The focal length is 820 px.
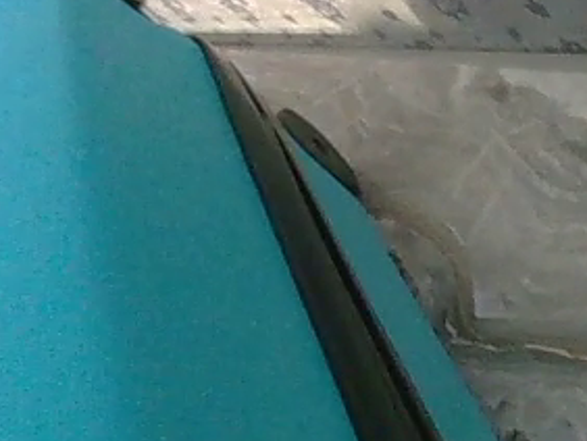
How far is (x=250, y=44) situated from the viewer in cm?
64.1

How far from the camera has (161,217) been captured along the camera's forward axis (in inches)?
6.78

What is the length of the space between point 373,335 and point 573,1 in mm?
250

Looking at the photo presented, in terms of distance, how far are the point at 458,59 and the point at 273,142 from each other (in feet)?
0.786

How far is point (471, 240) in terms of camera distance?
36.2cm

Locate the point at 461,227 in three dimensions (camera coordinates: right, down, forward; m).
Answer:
(0.077, 0.003, 0.371)

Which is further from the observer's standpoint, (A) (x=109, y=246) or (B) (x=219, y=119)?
(B) (x=219, y=119)

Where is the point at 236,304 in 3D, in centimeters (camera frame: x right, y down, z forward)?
(-1.1, 1.7, 16.5)

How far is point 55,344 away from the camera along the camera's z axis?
13.4 centimetres

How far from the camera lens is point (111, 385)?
0.130m

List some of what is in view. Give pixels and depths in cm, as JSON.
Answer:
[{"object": "luggage", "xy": [57, 398], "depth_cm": 12.6}]

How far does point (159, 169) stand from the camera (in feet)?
0.612

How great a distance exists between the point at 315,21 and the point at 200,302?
434mm

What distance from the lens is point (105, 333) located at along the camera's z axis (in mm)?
138

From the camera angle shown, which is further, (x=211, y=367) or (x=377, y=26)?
(x=377, y=26)

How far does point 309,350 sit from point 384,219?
24.7 cm

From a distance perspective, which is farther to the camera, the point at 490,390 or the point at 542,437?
the point at 490,390

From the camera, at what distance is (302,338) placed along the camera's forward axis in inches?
6.77
